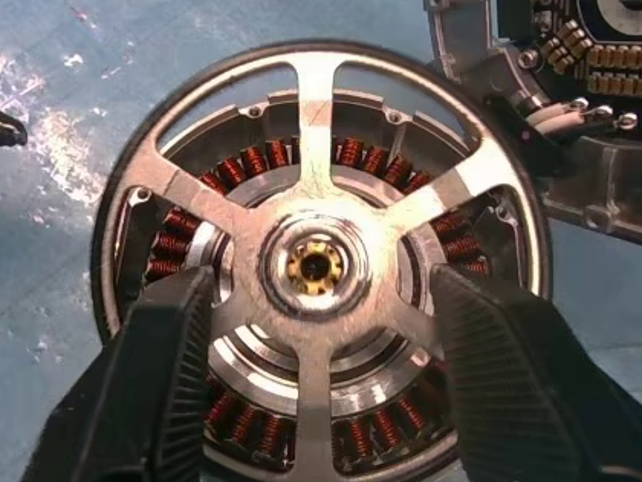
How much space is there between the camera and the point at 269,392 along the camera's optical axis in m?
0.12

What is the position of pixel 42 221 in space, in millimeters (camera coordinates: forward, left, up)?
(171, 83, 6)

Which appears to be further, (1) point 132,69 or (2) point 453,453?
(1) point 132,69

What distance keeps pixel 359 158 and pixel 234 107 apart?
0.106 ft

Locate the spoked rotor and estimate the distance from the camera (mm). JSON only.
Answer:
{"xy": [315, 166], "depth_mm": 128}

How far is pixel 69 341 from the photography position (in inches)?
6.24

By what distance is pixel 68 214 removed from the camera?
172 mm

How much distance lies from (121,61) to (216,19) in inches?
1.40

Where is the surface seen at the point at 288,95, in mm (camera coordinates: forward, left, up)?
(142, 8, 35)

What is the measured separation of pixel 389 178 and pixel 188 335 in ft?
0.25

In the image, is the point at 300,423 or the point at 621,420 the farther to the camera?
the point at 300,423

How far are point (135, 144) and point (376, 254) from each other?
0.06 m

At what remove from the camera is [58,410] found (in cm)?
6.7

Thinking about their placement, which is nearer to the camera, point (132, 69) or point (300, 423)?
point (300, 423)

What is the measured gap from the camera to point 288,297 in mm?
117

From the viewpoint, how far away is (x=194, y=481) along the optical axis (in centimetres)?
7.9

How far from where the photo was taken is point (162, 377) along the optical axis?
69 mm

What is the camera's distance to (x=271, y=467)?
0.12 metres
